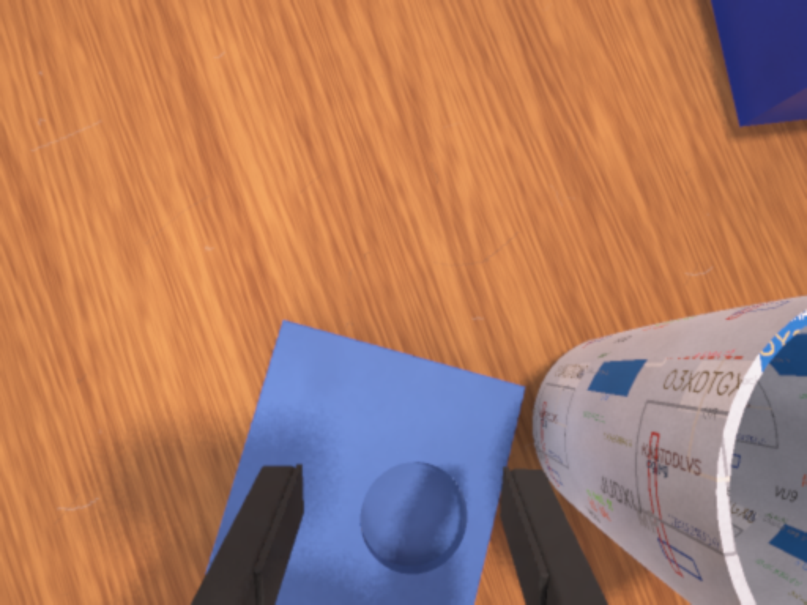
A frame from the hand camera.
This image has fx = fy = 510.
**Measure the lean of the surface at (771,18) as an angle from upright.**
0°

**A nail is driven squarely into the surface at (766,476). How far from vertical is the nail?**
86°

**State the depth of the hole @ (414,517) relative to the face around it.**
6 mm

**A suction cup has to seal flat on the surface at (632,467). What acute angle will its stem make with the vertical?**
88°

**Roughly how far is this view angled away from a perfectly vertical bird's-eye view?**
9°

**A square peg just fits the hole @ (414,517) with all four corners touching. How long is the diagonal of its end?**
32 mm

